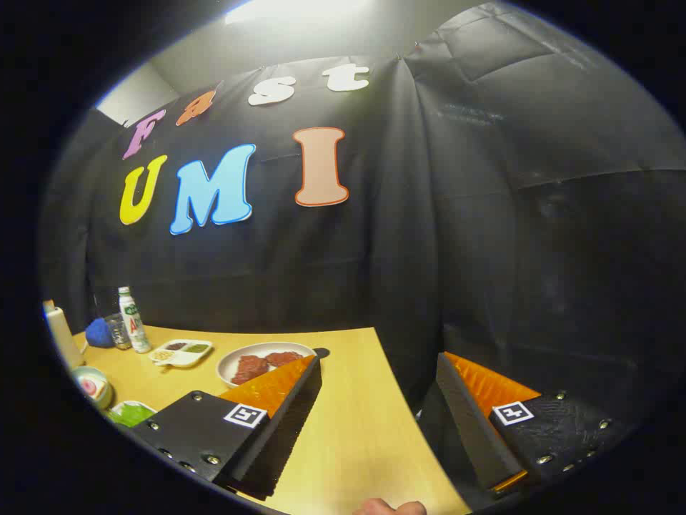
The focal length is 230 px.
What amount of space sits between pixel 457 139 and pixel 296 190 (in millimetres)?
488

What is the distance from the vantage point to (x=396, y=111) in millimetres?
527

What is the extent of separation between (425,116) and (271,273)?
0.677 m

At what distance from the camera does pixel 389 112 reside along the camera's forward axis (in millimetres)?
550

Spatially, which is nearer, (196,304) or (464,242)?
(464,242)

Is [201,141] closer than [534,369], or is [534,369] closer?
[534,369]

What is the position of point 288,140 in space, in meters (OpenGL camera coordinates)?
(-0.186, 0.421, -0.643)

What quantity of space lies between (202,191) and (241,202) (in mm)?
174

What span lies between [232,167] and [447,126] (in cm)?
65.9

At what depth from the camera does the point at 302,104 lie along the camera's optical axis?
0.630 m

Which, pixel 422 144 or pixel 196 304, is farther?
pixel 196 304

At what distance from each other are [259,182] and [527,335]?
920 mm

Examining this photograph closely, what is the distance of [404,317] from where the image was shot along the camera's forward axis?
65.3cm

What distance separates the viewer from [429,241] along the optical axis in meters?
0.615

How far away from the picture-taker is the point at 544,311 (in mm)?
416

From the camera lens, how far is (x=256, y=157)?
0.649 metres

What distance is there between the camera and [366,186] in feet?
2.153

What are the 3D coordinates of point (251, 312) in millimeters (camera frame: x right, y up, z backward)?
(-293, -190, -678)

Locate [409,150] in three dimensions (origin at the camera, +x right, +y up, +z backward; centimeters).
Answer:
(17.4, 34.9, -57.9)

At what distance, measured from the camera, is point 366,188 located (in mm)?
657

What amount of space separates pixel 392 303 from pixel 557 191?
2.013 feet
